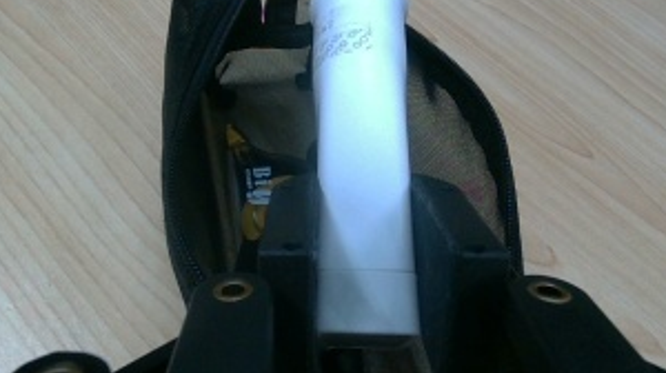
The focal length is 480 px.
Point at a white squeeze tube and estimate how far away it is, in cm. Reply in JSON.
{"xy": [365, 316], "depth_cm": 9.0}
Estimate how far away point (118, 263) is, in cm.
18.0
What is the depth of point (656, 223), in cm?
21.8
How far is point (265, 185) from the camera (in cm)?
18.3
